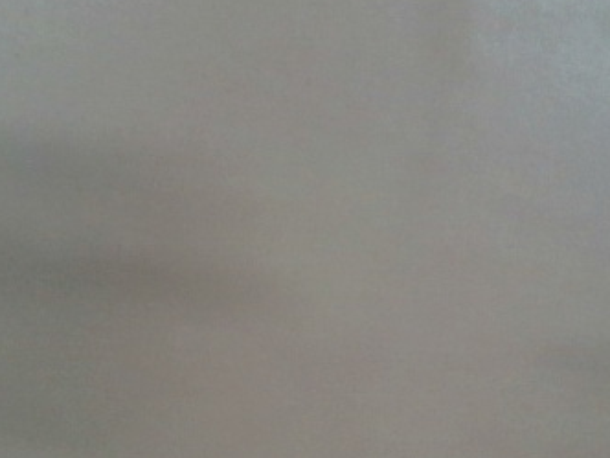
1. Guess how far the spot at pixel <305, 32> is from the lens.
The depth is 0.510 m.
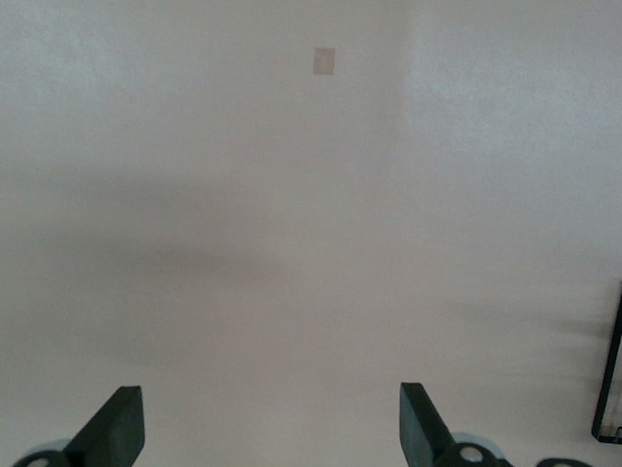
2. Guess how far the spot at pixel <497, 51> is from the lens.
The depth is 0.489 m.
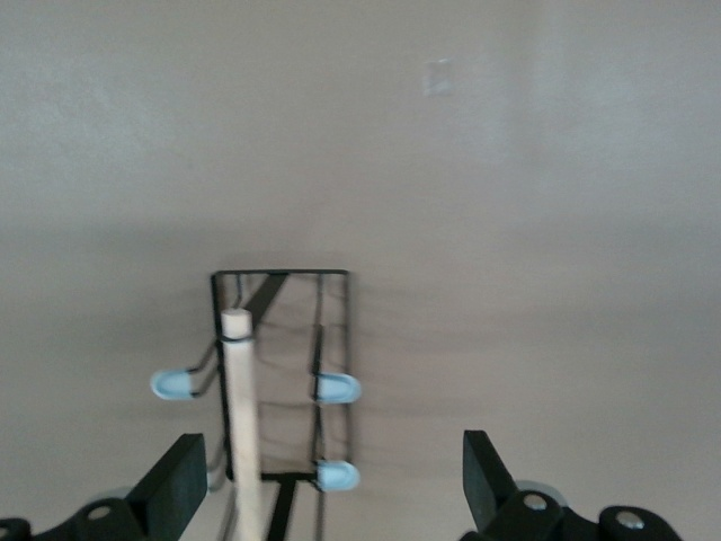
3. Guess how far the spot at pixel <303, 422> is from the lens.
The depth is 0.459 m.
